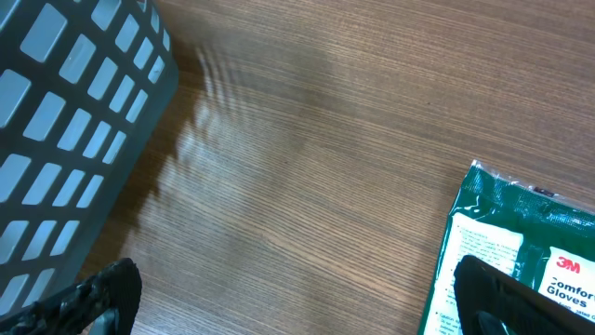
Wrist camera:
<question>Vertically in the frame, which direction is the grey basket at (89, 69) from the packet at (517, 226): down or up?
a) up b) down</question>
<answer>a</answer>
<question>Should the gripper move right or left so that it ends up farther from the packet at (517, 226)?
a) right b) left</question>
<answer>b</answer>
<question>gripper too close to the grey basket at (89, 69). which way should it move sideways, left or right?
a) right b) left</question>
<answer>a</answer>
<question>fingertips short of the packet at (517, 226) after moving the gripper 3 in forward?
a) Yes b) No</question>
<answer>a</answer>
